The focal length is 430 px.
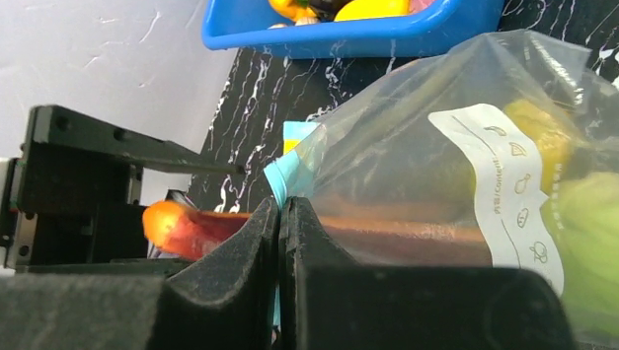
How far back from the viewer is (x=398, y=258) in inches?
6.54

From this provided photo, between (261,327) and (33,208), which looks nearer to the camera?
(261,327)

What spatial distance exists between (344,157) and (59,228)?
18.0 centimetres

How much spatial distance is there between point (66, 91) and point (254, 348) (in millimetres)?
676

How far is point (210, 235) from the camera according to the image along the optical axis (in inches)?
9.02

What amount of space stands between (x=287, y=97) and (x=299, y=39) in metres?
0.20

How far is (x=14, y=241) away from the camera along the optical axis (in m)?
0.23

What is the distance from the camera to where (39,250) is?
0.768ft

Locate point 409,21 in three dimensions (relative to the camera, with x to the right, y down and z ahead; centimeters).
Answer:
(7.6, -11.8, 32.3)

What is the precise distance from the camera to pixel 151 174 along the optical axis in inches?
29.88

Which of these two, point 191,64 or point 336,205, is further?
point 191,64

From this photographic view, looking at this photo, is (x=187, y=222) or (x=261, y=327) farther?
(x=187, y=222)

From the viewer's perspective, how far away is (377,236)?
0.17 metres

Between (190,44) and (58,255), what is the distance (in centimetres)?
55.5

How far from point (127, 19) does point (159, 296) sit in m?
0.71

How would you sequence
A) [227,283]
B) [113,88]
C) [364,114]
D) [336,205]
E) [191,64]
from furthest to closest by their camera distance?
[191,64] > [113,88] > [364,114] > [336,205] > [227,283]

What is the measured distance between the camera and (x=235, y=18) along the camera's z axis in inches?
23.10

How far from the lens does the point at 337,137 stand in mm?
171

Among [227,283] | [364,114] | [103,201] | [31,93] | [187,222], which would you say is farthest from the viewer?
[31,93]

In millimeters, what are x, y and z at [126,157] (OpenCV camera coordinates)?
(-112, -11, 260)

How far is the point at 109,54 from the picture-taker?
0.65 metres

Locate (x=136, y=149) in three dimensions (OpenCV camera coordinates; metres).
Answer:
(-0.106, -0.016, 0.261)

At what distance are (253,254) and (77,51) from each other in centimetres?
65.9
